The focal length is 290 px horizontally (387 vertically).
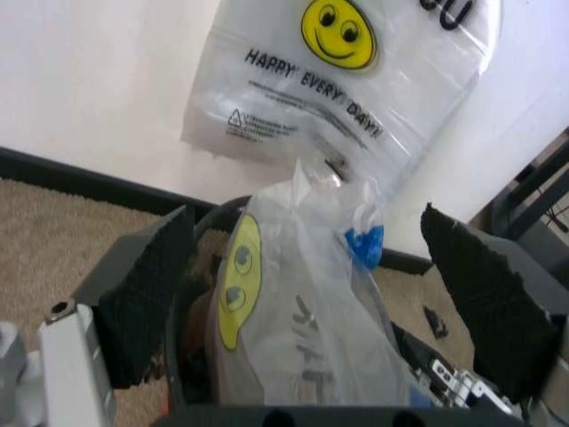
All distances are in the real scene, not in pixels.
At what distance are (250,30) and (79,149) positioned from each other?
341 mm

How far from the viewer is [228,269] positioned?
10.96 inches

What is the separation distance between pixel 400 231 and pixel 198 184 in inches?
18.95

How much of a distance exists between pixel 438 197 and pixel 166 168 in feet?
1.869

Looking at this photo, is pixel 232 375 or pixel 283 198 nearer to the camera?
pixel 232 375

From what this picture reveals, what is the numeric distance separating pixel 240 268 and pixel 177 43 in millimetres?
258

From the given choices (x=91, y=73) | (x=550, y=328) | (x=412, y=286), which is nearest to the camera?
(x=550, y=328)

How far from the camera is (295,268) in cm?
27.4

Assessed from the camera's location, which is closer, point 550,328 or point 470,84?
point 550,328

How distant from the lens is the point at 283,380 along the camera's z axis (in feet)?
0.728

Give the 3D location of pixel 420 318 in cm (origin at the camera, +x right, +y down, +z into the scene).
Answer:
(35.1, 19.4, 73.8)

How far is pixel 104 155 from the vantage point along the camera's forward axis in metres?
0.477

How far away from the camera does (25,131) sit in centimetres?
43.5

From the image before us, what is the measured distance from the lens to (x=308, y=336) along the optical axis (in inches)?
9.45

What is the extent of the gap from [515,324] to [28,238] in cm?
59.1

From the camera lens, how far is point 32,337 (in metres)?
0.393

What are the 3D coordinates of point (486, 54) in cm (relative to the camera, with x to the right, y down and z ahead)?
(23.2, -13.9, 32.9)

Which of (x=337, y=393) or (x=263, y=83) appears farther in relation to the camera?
(x=263, y=83)

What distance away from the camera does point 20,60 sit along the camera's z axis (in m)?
0.375

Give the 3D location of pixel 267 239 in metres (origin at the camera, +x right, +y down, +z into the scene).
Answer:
(-0.016, 0.017, 0.291)

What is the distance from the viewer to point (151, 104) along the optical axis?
43.3cm

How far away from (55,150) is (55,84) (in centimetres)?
9.8

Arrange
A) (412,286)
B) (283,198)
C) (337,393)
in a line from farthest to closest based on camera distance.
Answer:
(412,286)
(283,198)
(337,393)
